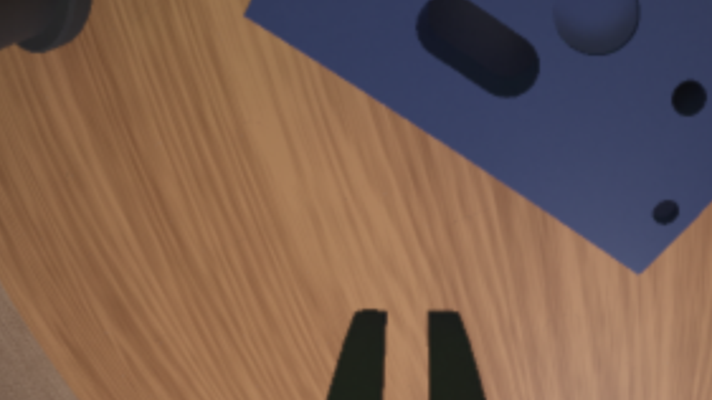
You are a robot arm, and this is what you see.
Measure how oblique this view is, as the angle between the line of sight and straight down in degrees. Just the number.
33
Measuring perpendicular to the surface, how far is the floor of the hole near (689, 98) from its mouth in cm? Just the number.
3
